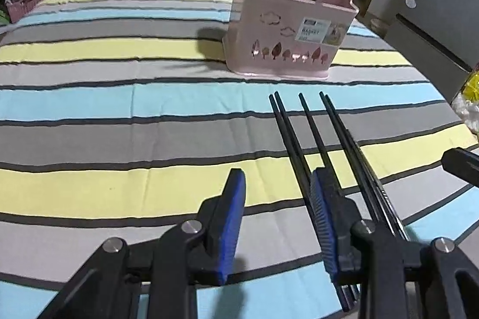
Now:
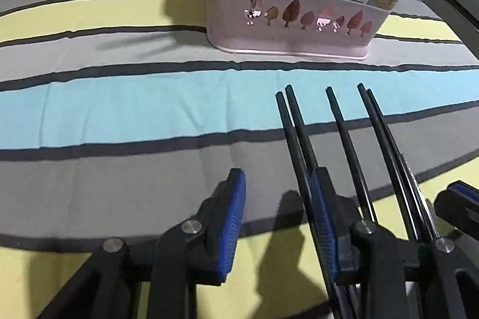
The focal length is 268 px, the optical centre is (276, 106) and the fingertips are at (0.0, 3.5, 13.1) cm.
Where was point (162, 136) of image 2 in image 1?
[208, 113]
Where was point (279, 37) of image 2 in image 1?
[270, 66]
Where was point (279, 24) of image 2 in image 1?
[269, 58]
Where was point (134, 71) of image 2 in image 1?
[188, 81]
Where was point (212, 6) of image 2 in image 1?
[228, 47]
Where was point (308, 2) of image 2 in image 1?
[286, 44]
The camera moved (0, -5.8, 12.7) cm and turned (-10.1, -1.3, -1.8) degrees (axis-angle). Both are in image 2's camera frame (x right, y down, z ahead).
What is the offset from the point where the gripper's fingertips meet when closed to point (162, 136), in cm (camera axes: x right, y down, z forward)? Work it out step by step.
In image 1: (208, 113)
Lens distortion: small
With the camera's turn undone = (208, 113) rotated by (10.1, 1.3, 1.8) degrees = (214, 63)
Disparity in y = 63 - 136 = -73 px
Pixels from centre = 63 - 106 = -43 px
Depth = (focal length * move down - pixels from centre * move ahead) / disparity = (268 * (-5.8) - (-43) * 12.7) / (-73) = (-1554.4 - (-546.1)) / (-73) = -1008.3 / (-73) = 13.8 cm
Right of the camera ~ -6.3 cm
Down from the camera ~ 1.6 cm
Offset = (right, down, depth) - fingertips = (-6.3, 1.6, 13.8) - (0.0, 3.5, 13.1) = (-6.3, -1.9, 0.7) cm
Between the fingers? no
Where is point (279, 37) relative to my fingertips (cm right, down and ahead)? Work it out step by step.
In image 1: (270, 66)
Lens distortion: too large to triangulate
Depth by eye ~ 19.7 cm
Right of the camera = (x - centre x) * depth / focal length = (279 - 276) * 19.7 / 268 = 0.2 cm
Down from the camera = (y - centre y) * depth / focal length = (37 - 106) * 19.7 / 268 = -5.1 cm
Offset = (right, down, depth) - fingertips = (0.2, -5.1, 19.7) - (0.0, 3.5, 13.1) = (0.2, -8.6, 6.6) cm
Between the fingers? no
